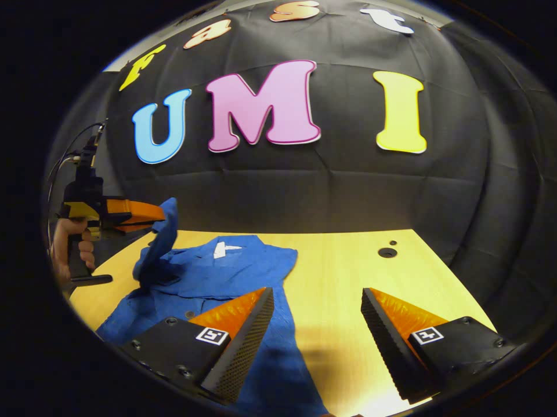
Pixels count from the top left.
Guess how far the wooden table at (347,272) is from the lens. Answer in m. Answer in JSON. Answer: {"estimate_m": 0.371}
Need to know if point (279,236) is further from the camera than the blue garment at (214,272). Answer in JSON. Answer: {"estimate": true}
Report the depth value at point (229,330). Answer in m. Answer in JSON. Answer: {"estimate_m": 0.077}
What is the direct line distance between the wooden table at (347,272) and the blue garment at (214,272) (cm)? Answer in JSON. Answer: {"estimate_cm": 31.7}
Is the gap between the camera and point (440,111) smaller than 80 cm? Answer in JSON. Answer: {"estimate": true}
